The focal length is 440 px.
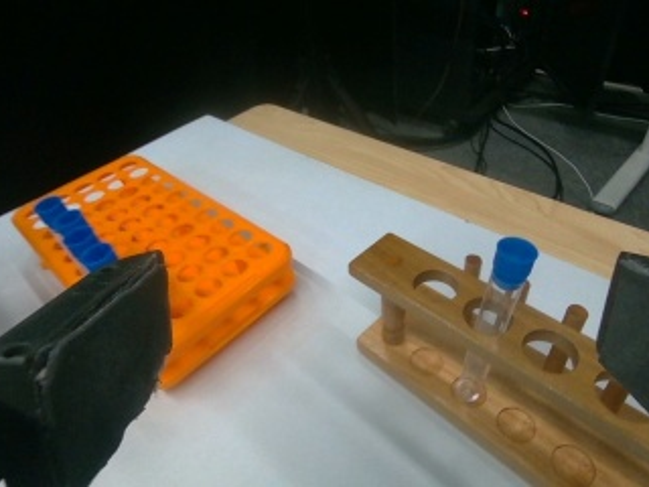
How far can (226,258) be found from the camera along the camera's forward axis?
312 mm

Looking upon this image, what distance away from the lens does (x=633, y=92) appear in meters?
1.780

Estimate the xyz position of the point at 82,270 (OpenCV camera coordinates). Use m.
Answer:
(-0.174, 0.020, 0.321)

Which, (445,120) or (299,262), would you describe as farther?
(445,120)

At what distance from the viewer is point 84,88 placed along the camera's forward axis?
103.6 cm

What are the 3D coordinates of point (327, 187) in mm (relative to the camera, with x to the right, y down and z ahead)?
(3, -56, 447)

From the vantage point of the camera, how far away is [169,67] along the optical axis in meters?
1.236

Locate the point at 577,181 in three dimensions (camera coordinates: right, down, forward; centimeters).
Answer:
(82.9, -20.3, 141.6)

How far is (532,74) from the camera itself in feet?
6.277

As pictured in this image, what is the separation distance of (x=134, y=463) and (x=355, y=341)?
0.501 feet

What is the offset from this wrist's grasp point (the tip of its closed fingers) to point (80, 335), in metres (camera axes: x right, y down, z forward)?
(-0.046, 0.006, -0.050)

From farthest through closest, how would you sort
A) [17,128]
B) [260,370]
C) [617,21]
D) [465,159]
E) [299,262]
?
[465,159] → [617,21] → [17,128] → [299,262] → [260,370]

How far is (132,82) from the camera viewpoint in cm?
114.6

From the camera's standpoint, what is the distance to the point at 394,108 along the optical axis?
1.598 metres

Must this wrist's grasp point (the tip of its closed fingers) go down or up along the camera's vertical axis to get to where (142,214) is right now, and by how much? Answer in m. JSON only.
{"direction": "up", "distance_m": 0.031}

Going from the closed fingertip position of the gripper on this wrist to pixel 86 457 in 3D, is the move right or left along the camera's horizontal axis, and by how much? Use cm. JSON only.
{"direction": "left", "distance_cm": 4.6}

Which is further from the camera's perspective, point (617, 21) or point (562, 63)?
point (562, 63)

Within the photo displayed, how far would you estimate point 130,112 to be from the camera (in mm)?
1162

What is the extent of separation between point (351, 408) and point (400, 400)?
0.099 ft

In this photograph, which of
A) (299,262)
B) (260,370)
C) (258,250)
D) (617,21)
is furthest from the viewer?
(617,21)

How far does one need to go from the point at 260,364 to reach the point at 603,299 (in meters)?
0.244

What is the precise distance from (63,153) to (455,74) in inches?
47.61

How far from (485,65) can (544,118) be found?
0.340 meters

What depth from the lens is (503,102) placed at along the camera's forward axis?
1.809 meters

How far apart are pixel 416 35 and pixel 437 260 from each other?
1.379 meters

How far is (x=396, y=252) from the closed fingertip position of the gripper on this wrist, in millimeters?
133
